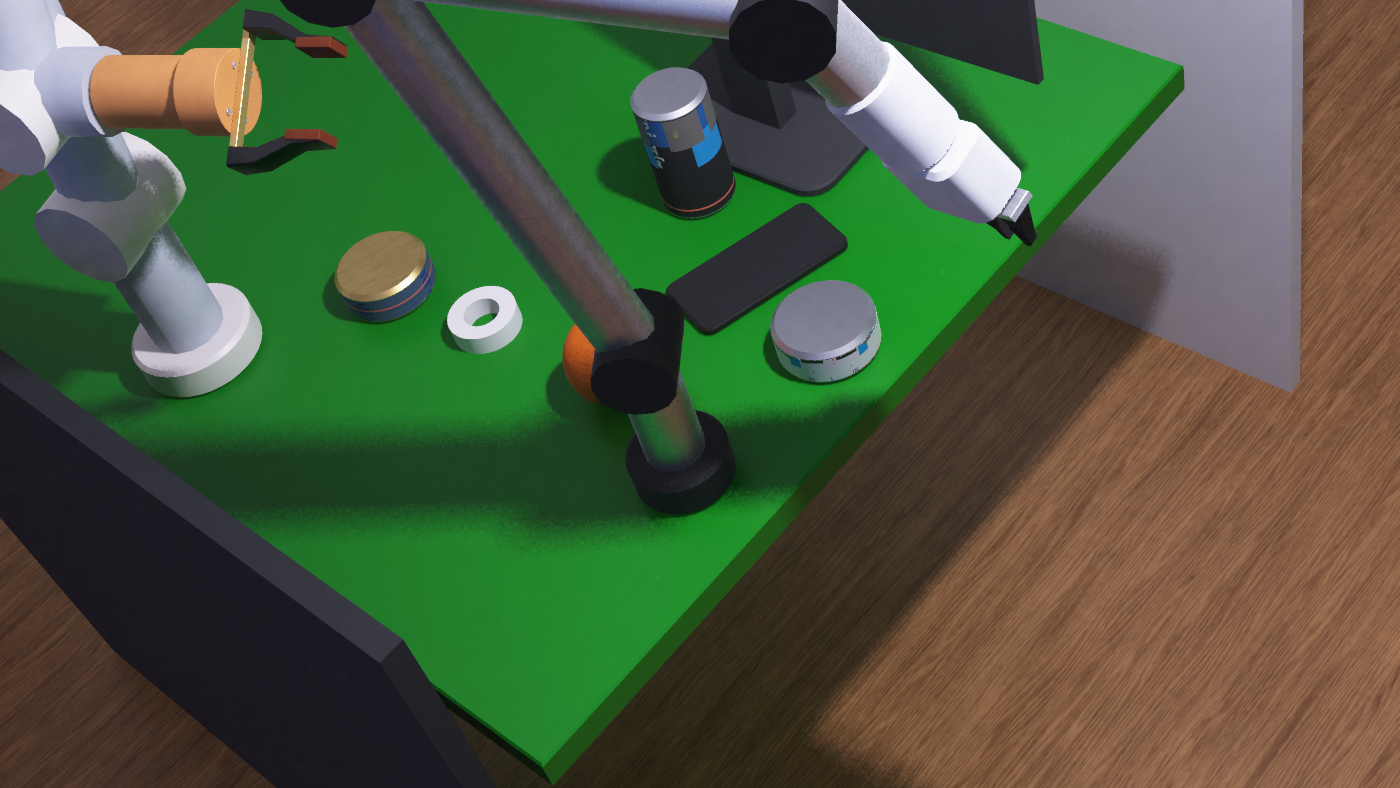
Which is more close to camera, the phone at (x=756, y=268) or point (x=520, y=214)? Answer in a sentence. In the comparison between the phone at (x=756, y=268) and point (x=520, y=214), the closer to the camera is point (x=520, y=214).
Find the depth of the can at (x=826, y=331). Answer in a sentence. The can at (x=826, y=331) is at a depth of 1.47 meters.
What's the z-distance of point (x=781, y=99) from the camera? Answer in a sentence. Looking through the camera, point (x=781, y=99) is about 1.66 meters away.
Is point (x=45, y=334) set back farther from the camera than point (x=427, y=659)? Yes.
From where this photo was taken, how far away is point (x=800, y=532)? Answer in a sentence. The camera sees point (x=800, y=532) at a depth of 2.16 meters.
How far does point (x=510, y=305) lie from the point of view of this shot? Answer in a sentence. The distance from the camera to point (x=510, y=305) is 1.60 meters.
